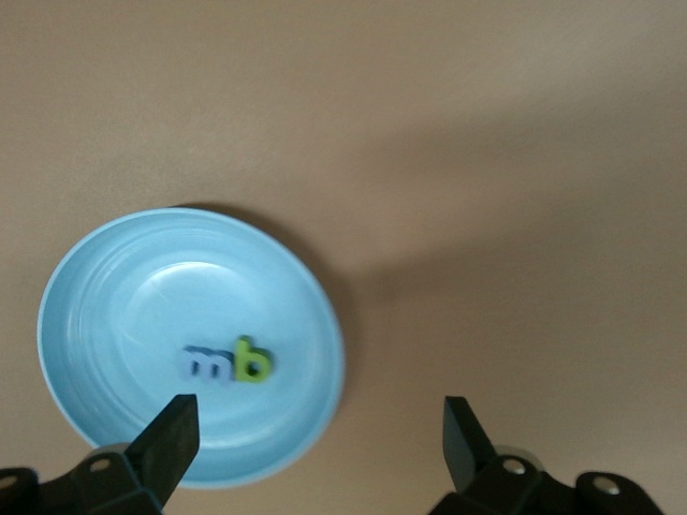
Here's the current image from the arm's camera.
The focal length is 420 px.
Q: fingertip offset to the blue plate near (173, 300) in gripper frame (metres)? left: 0.109 metres; up: 0.025 metres; forward: 0.123 metres
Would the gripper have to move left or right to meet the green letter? left
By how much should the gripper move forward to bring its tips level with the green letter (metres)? 0.128 metres
